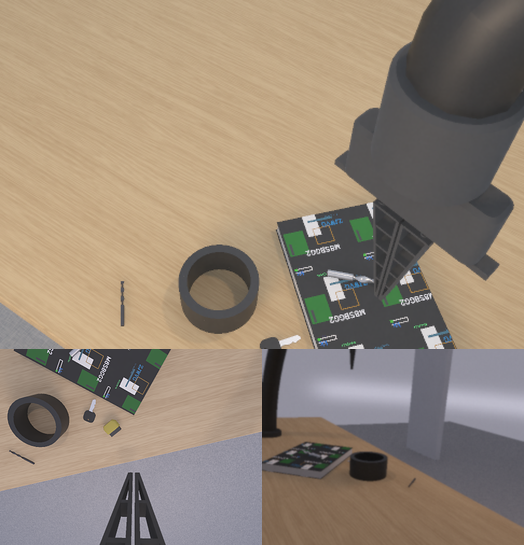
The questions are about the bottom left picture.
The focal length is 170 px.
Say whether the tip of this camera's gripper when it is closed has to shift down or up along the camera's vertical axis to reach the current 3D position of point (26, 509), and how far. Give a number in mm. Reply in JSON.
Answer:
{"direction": "down", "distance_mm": 548}

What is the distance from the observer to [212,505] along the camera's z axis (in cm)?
155.8

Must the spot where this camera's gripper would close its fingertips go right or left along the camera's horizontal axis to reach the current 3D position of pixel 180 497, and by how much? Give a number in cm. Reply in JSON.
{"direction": "right", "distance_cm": 44.3}

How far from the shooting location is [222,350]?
0.312 metres

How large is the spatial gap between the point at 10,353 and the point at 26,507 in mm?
1581

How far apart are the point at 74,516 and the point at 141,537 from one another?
70.9cm

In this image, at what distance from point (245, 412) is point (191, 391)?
0.435 ft

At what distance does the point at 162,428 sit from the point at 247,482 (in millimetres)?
1478

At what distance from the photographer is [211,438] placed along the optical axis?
1.264 ft

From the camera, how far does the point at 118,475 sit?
139.3 centimetres

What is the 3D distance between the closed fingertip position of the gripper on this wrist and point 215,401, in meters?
0.316

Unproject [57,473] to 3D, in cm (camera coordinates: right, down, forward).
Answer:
(-18.2, 6.5, 41.2)

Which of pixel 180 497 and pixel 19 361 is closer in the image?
pixel 19 361

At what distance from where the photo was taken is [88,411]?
348 mm

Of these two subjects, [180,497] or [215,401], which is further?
[180,497]

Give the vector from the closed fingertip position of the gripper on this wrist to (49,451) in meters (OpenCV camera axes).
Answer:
(-0.191, -0.009, 0.273)

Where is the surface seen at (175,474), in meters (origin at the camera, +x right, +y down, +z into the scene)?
(0.376, 0.230, 1.403)

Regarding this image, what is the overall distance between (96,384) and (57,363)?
7.3 cm

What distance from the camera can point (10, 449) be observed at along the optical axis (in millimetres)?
383

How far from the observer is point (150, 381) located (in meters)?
0.312

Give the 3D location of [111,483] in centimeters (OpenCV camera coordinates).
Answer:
(-16.8, 31.1, 142.3)

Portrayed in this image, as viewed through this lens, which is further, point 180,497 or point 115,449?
point 180,497

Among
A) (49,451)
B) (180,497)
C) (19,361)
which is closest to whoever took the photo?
(19,361)

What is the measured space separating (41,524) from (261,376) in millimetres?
1908

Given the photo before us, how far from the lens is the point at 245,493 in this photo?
151.0cm

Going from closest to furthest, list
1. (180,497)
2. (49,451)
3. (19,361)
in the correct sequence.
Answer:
(19,361)
(49,451)
(180,497)

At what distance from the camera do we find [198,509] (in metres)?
1.571
